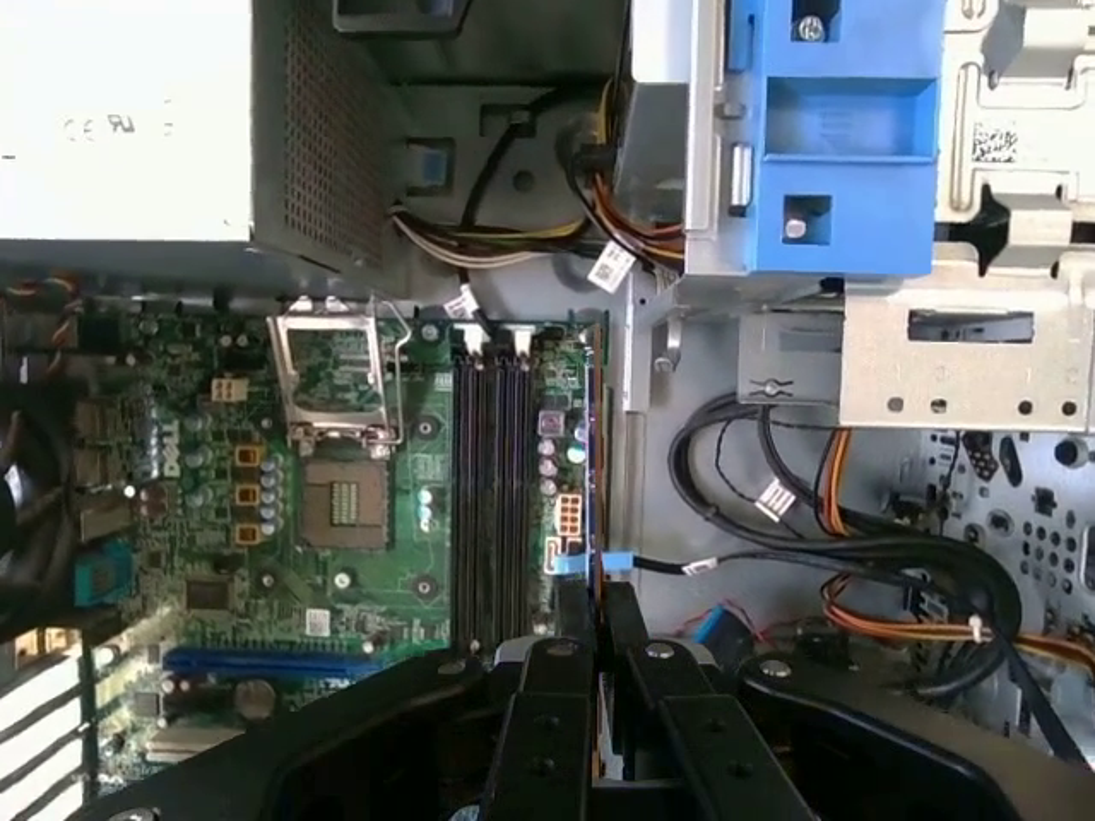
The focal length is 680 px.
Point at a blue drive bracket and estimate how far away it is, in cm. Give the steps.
Position in the image: (839, 76)
Endpoints: (743, 138), (936, 138)
Span in the image = 936 - 743 = 193 px
Real span: about 4.1 cm
Depth = focal length * real span / span in the image = 680 * 4.1 / 193 = 14.4 cm
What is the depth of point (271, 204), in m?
0.173
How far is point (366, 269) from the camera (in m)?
0.255
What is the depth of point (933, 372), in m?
0.158
